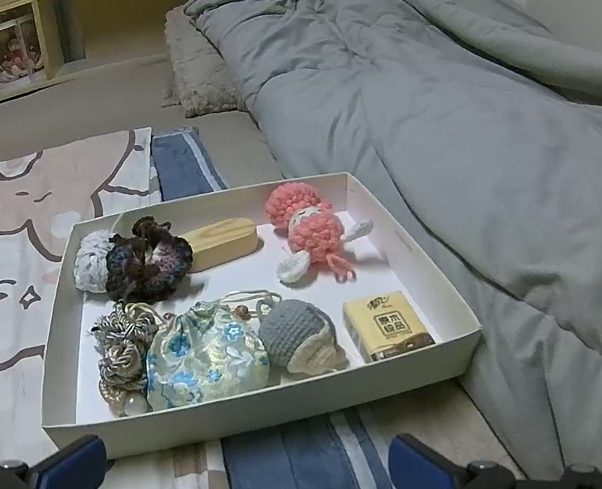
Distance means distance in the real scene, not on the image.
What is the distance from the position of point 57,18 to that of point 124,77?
17.88 inches

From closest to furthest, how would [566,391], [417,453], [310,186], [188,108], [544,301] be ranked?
[417,453]
[566,391]
[544,301]
[310,186]
[188,108]

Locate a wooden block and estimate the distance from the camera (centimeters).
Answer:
[223,239], 44.8 centimeters

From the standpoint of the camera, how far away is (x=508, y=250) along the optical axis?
0.315 metres

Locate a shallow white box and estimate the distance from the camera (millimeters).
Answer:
(395, 386), 309 millimeters

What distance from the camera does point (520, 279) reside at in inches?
11.73

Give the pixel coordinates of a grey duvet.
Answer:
[517,147]

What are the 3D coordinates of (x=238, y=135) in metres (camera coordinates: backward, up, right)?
(-0.791, 0.196, -0.107)

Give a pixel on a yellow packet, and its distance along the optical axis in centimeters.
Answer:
(389, 327), 33.8 centimeters

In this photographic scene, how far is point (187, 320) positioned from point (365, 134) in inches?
12.55

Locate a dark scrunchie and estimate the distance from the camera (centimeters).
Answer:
[147,263], 39.1 centimeters

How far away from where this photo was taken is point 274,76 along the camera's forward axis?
0.728 metres

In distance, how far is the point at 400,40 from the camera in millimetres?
687

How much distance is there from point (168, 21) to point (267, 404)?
102.9 cm

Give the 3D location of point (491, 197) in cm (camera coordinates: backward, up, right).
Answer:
(-35.2, 4.3, 15.6)

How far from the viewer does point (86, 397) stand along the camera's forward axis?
0.312m

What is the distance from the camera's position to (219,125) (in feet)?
2.740

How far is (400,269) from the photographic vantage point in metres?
0.428

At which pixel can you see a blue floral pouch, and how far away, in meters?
(205, 358), 0.305 meters

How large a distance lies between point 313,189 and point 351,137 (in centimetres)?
10.5

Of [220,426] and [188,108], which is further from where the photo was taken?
[188,108]

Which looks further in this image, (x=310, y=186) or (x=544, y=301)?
(x=310, y=186)

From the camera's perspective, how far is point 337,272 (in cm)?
42.0
